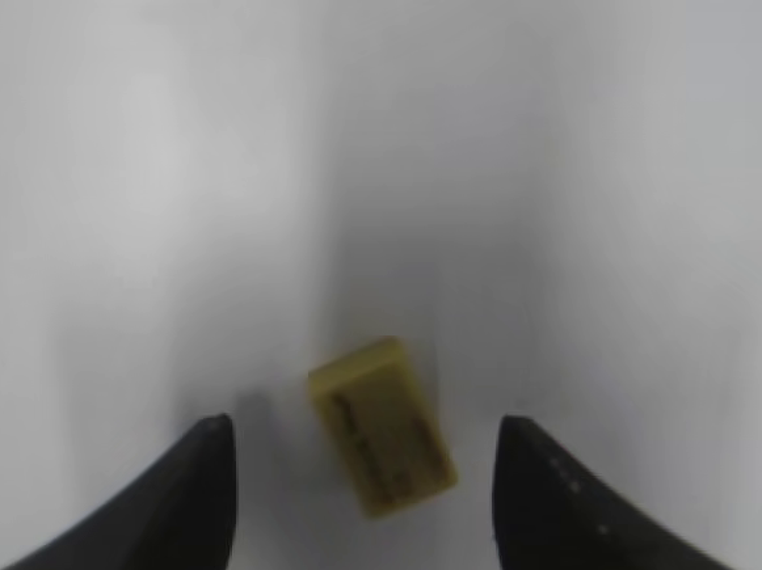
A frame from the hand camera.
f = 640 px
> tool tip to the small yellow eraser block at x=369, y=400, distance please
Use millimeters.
Around 16 mm to the small yellow eraser block at x=369, y=400.
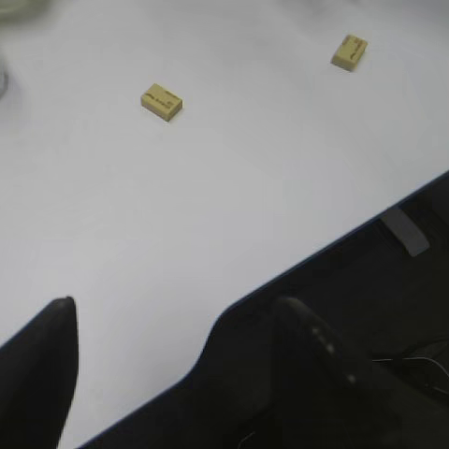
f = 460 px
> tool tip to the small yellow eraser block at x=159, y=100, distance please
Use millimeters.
Around 310 mm to the small yellow eraser block at x=159, y=100.
